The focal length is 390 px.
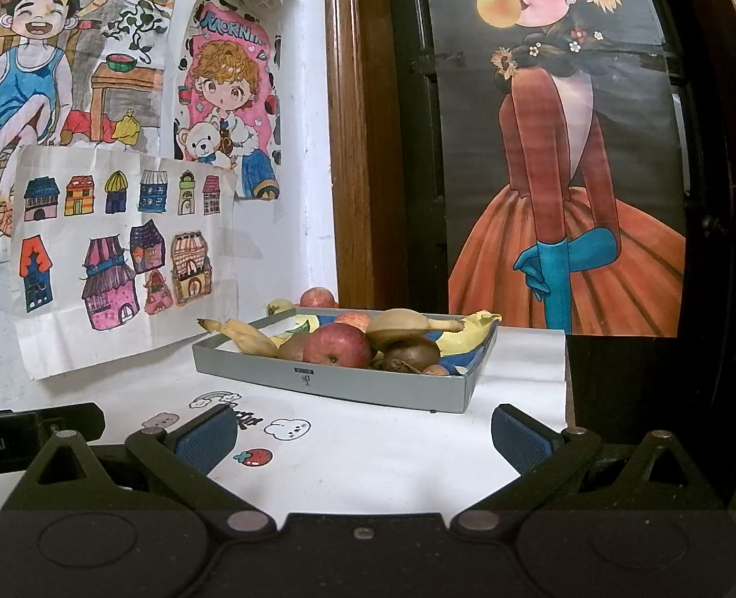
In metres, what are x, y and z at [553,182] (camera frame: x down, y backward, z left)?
(-0.265, -0.793, -0.419)

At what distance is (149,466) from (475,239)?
891 mm

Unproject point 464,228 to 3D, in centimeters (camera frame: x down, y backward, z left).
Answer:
(-16.6, -89.3, -22.4)

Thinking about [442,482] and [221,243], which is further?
[221,243]

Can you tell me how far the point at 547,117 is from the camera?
76.6 centimetres

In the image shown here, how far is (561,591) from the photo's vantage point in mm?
36

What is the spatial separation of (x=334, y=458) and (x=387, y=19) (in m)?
0.991

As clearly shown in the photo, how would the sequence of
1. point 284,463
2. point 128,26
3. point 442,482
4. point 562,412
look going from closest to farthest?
point 442,482 < point 284,463 < point 562,412 < point 128,26

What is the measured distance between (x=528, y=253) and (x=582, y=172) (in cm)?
23.3

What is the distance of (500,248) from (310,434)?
692mm

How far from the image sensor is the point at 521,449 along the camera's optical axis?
99mm

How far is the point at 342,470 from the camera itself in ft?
0.875

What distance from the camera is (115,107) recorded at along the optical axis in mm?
381

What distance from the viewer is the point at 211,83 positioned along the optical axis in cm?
53.0

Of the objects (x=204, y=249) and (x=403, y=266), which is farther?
(x=403, y=266)

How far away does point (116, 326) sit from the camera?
410mm

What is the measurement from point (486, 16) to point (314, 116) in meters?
0.519

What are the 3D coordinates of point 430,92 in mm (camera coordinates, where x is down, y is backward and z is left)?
(-502, -856, -152)

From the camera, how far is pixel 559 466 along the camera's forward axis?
0.219ft

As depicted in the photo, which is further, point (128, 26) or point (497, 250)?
point (497, 250)

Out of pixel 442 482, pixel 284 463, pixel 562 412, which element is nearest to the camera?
pixel 442 482

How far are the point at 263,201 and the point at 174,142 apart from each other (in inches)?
8.59

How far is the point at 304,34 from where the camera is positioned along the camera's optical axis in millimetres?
720
